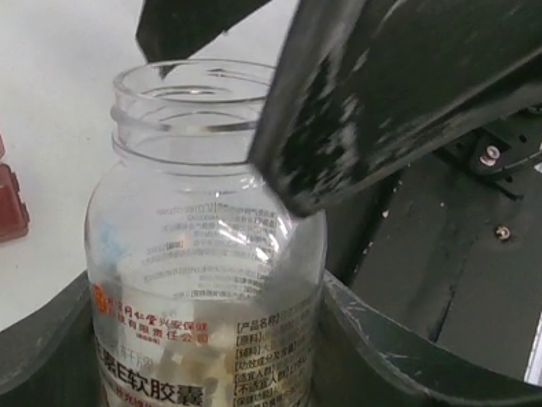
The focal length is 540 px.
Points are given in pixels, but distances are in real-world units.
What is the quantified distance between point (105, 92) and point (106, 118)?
0.02m

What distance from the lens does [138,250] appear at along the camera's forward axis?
0.312ft

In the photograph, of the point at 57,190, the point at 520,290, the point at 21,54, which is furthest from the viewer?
the point at 520,290

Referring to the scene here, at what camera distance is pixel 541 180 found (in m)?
0.41

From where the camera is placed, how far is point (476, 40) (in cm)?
7.1

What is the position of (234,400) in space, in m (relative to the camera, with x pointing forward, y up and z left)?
(0.102, -0.037, 0.007)

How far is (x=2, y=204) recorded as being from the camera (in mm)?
255

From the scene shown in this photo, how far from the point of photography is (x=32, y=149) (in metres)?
0.29

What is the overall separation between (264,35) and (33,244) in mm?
215

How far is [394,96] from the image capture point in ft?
0.23

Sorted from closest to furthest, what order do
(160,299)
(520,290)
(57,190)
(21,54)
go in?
(160,299) < (57,190) < (21,54) < (520,290)

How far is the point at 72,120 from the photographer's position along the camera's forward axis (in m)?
0.31

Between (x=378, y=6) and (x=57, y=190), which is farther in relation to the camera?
(x=57, y=190)

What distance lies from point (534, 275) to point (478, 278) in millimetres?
45

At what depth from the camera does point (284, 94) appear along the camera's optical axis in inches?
2.65

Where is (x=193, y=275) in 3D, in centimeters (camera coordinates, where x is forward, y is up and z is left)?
(9.4, -1.3, 1.4)

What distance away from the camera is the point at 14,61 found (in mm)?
309

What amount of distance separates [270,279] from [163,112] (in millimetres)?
36

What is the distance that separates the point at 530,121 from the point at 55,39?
34.3 cm

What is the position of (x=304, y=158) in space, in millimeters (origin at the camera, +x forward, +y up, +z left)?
(70, 6, -4)

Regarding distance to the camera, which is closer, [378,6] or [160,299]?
[378,6]

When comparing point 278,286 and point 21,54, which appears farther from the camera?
point 21,54

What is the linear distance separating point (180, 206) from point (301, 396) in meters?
0.05
